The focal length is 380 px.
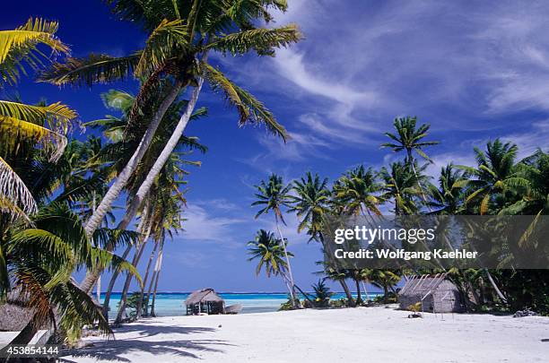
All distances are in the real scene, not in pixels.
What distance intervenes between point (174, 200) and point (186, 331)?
8940 mm

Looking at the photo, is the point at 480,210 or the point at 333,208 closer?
the point at 480,210

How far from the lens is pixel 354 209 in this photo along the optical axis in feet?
111

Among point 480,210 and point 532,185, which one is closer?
point 532,185

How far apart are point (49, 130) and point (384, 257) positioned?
33696 millimetres

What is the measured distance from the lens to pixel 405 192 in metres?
32.8

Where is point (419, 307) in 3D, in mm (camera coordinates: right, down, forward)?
(9632, 8409, 25375)

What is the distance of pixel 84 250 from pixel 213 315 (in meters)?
28.5

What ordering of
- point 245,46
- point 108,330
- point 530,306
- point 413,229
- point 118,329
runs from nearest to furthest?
1. point 108,330
2. point 245,46
3. point 118,329
4. point 530,306
5. point 413,229

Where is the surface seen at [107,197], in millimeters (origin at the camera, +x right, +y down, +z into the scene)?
(-3616, 349, 8250)

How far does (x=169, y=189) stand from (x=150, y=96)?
34.0 feet

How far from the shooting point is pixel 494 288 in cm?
2450

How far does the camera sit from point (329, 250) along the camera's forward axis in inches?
1407

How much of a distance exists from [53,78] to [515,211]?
21289 millimetres

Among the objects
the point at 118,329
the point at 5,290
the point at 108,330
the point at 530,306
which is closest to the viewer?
the point at 5,290

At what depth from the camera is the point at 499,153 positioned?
24.2 m

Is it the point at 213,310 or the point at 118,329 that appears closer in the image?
the point at 118,329

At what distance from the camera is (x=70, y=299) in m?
6.62

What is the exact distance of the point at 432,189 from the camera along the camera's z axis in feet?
93.8

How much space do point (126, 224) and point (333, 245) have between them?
2829 centimetres

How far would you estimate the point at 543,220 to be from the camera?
62.2 feet

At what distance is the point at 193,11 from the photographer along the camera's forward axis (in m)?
9.17

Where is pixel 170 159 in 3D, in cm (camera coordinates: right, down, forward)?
(-445, -96, 1638)
